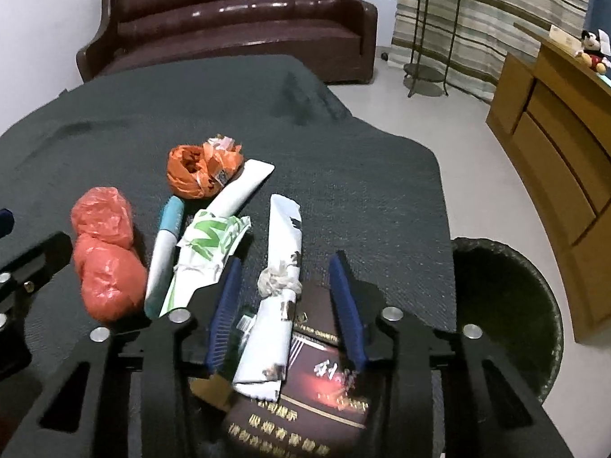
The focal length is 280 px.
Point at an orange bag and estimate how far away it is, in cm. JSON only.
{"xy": [200, 171], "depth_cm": 18.4}
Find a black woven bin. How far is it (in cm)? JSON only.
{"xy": [506, 297], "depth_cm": 25.3}
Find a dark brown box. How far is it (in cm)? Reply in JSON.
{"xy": [308, 396], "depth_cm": 8.6}
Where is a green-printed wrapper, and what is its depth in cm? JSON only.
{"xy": [209, 248], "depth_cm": 14.2}
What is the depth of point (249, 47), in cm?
139.9
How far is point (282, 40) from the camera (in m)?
1.383
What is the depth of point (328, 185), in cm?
19.9
